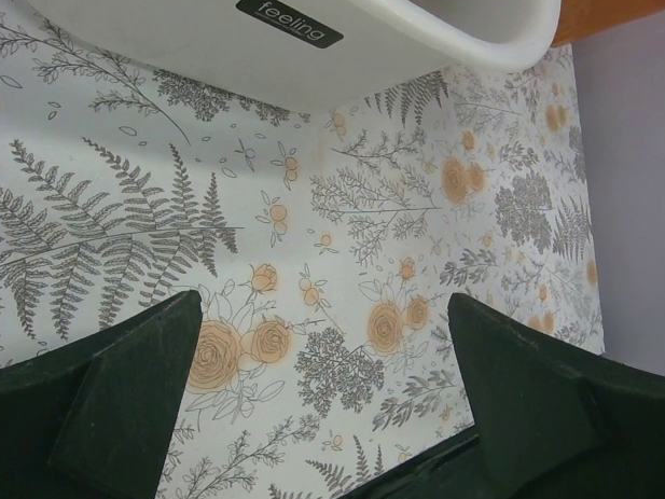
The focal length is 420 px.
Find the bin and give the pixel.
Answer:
(401, 43)

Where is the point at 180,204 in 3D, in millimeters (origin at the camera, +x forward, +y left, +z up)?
(235, 85, 25)

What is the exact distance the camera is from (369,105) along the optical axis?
13.57 inches

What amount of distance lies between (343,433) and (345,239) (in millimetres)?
138

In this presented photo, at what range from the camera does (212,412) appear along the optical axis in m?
0.235

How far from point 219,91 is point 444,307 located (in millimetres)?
262

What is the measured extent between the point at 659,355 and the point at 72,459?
79.4cm

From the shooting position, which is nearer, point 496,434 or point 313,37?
point 496,434

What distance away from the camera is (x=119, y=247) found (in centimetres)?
21.1

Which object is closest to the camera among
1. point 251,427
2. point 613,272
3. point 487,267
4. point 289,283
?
point 251,427

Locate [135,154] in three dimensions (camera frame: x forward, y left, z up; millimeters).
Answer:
(221, 104, 50)

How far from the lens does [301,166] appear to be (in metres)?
0.293

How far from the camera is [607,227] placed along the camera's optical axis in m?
0.676

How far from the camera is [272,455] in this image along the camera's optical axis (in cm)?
25.8

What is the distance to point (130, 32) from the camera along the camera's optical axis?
0.187 meters

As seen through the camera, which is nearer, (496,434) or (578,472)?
(578,472)

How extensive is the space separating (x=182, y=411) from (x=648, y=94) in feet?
2.497

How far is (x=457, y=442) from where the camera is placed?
382mm
